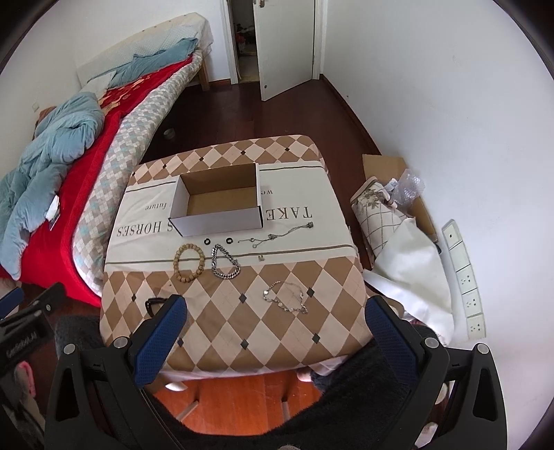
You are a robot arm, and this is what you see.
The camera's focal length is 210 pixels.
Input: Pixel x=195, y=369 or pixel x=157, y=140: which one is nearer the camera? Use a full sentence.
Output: The nearer to the camera, of pixel x=195, y=369 and pixel x=157, y=140, is pixel x=195, y=369.
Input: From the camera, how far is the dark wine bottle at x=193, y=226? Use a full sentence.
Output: No dark wine bottle in view, so I can't say.
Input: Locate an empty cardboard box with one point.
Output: x=222, y=204
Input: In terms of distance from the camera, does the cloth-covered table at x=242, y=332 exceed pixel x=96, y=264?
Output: no
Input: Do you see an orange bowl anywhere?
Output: no
